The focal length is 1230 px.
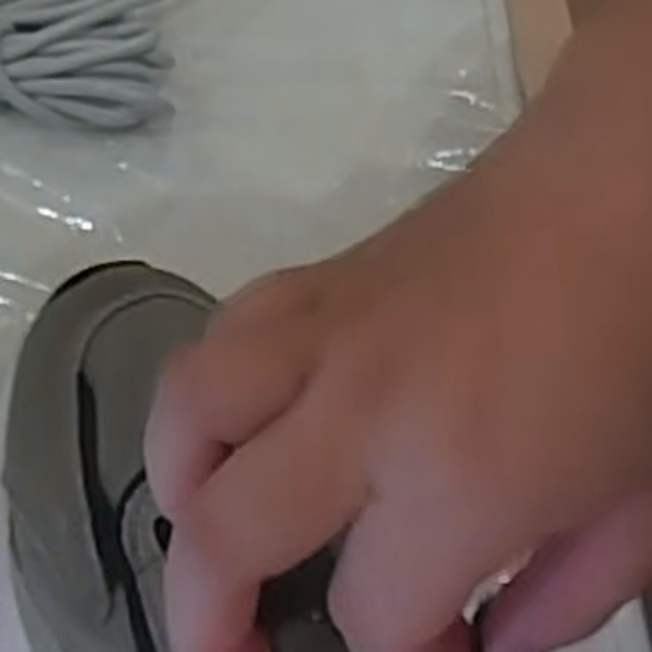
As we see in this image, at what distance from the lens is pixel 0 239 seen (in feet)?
1.924

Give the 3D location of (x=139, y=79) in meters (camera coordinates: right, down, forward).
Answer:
(-0.090, -0.118, 0.584)

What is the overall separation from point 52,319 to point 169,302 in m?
0.034

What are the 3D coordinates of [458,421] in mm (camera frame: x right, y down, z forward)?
(24, 17, 227)

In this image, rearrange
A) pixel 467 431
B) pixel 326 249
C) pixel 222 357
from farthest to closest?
1. pixel 326 249
2. pixel 222 357
3. pixel 467 431

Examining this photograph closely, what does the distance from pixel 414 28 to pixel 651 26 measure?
1.320 ft

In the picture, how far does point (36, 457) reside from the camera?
333mm

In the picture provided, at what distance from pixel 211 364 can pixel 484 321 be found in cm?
5.7

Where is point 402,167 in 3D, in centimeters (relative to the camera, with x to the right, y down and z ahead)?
(3.8, -7.9, 60.4)

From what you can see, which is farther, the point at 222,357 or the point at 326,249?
the point at 326,249

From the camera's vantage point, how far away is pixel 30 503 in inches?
13.02

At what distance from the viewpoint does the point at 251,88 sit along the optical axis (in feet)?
2.041

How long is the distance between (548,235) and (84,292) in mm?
163

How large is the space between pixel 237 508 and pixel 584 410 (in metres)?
0.068

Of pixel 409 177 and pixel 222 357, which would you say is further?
pixel 409 177

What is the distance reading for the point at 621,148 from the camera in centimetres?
24.2

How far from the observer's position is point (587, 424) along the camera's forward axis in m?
0.224

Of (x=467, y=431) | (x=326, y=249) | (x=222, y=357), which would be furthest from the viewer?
(x=326, y=249)

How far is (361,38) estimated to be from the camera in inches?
25.18

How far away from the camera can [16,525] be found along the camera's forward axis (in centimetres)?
33.1

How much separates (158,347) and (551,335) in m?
0.141

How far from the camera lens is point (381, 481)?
0.236 metres
